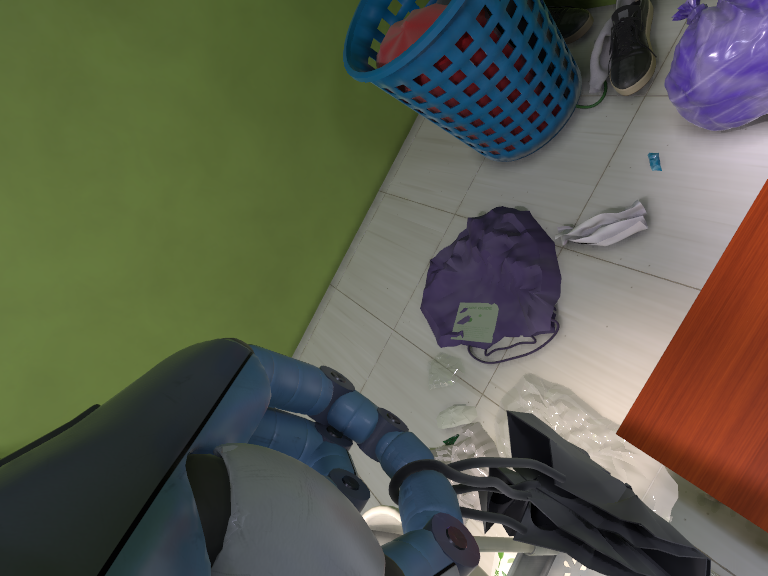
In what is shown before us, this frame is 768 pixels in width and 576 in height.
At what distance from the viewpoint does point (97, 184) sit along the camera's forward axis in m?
1.33

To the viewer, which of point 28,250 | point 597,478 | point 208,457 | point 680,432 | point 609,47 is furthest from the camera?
point 28,250

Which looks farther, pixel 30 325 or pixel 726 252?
pixel 30 325

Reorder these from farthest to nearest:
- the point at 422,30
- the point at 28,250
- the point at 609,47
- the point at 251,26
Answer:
the point at 251,26
the point at 28,250
the point at 609,47
the point at 422,30

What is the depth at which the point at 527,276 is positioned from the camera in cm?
113.1

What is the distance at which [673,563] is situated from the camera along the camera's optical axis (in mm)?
190

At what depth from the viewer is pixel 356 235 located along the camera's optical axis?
1.81 metres

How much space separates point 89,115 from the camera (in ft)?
4.16

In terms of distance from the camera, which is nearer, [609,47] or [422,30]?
[422,30]

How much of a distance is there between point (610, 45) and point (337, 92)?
832 millimetres

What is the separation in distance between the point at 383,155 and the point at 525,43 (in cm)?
78.1

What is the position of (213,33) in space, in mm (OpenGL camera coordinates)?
(-484, 723, -1358)

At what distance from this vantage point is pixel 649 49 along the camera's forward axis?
110.9 cm

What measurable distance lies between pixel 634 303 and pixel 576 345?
0.14 m

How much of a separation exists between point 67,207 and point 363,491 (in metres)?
1.49

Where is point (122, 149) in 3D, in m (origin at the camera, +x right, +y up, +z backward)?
(-0.729, 0.386, -1.332)

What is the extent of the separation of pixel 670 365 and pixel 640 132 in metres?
0.74

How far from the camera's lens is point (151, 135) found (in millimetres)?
1358

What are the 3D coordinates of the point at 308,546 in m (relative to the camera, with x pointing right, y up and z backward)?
(-0.012, -0.040, -0.075)

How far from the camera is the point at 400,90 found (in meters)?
1.12

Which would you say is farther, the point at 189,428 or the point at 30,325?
the point at 30,325

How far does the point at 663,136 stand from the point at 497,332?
0.57 meters

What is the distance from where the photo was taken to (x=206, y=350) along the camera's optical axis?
105mm
